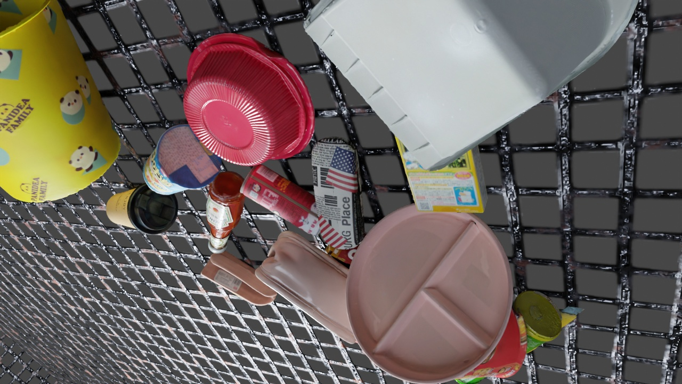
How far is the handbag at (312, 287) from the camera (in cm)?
82.8
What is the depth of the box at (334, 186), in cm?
66.9
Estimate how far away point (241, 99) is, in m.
0.608
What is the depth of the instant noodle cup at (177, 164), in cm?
75.4
